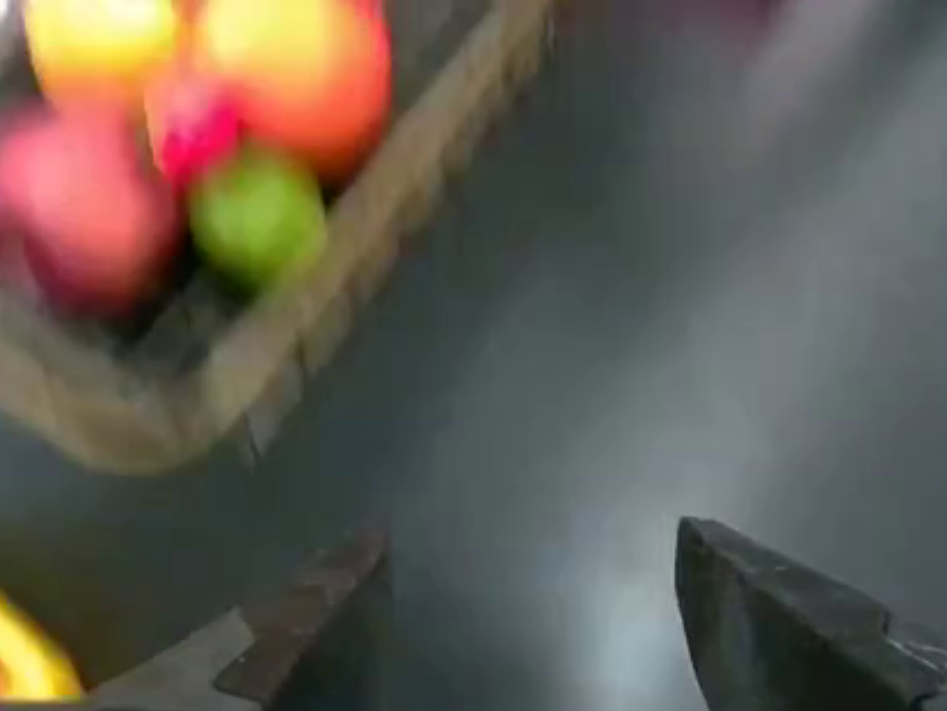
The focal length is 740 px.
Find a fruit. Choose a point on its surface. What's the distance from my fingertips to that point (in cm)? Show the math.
Where the fingertips would meet: at (539, 548), depth ≈ 11.0 cm
Fruit: at (65, 202), depth ≈ 23.6 cm
Forward = object depth - fingertip depth = 23.6 - 11.0 = 12.6 cm
Right of the fingertips ≈ -14.0 cm
Down from the fingertips ≈ -8.9 cm
Distance = sqrt(forward^2 + right^2 + down^2) = sqrt(12.6^2 + (-14.0)^2 + (-8.9)^2) = 20.8 cm
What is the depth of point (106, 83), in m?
0.260
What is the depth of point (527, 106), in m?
0.328
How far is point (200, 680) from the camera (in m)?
0.061
